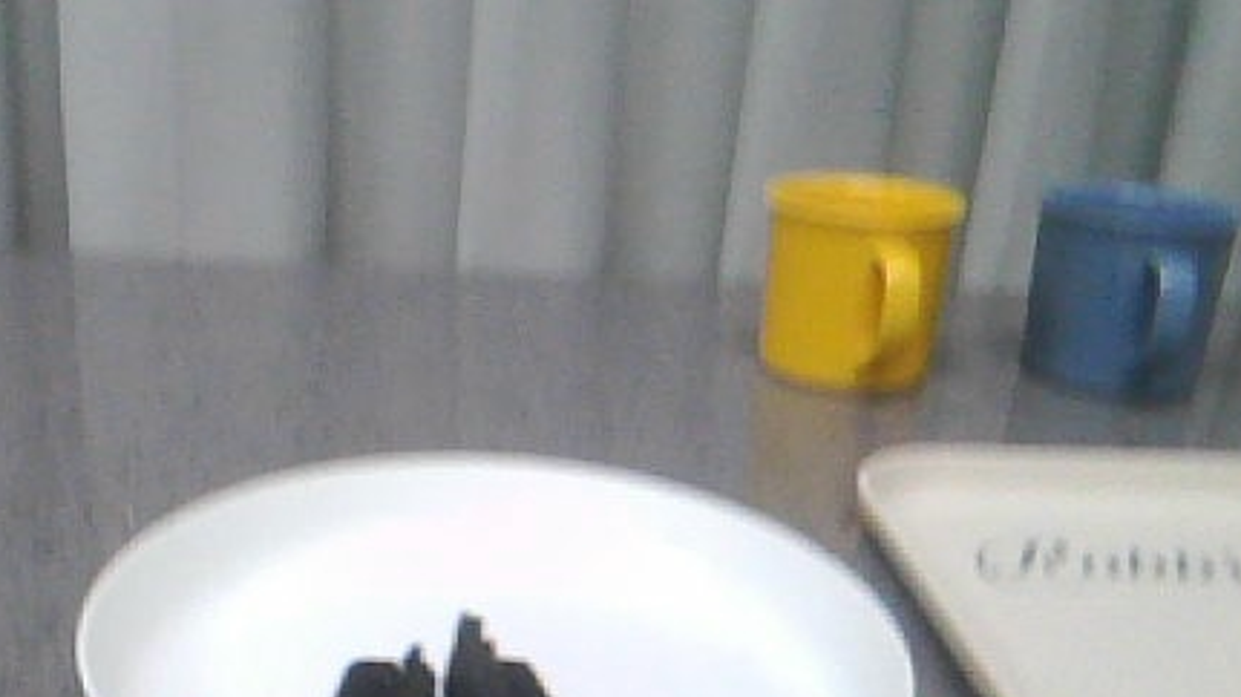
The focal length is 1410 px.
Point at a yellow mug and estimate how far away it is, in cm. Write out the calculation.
Position in the image: (856, 275)
Edges: (766, 277), (941, 285)
Size in pixels = sqrt((941 - 766)^2 + (285 - 277)^2) = 175 px
True size ≈ 6.6 cm
Distance from the camera = focal length * true size / size in pixels = 1410 * 6.6 / 175 = 53.2 cm
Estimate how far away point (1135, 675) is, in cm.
34.2
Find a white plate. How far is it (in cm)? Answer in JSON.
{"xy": [721, 663], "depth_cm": 34.8}
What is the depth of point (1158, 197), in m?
0.596
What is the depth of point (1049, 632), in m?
0.363
